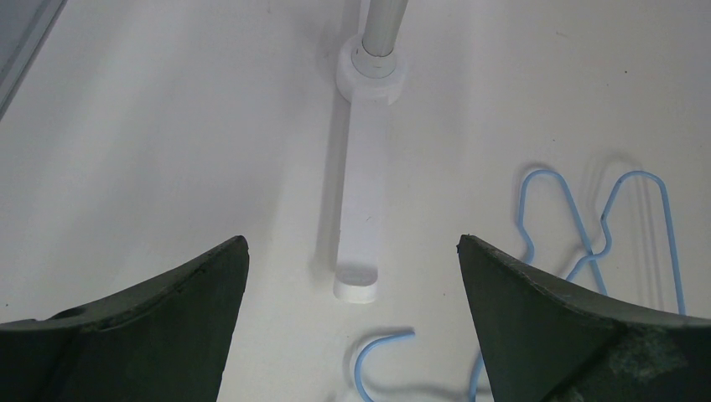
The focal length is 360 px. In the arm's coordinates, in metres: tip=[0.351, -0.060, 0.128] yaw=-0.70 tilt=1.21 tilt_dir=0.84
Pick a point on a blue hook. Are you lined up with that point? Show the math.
Blue hook: at (363, 353)
Spot straight below the gripper: (346, 275)
Offset right in the image ≈ 0.013 m
Offset up in the image ≈ -0.050 m
Image right, in the arm's axes = (cos(yaw), sin(yaw)) = (cos(-0.70), sin(-0.70)) = (0.765, -0.644)
Image up, in the arm's axes = (-sin(yaw), cos(yaw)) = (0.644, 0.765)
Move = offset right · image right + offset up · image up = 0.013 · (0.765, -0.644) + (-0.050) · (0.644, 0.765) = (-0.022, -0.047) m
Target = tip + move = (0.351, -0.060) + (-0.022, -0.047) = (0.329, -0.107) m
Distance to move = √((-0.022)² + (-0.047)²) = 0.052 m
Lined up (within 0.02 m)? 0.052 ≥ 0.02, so no
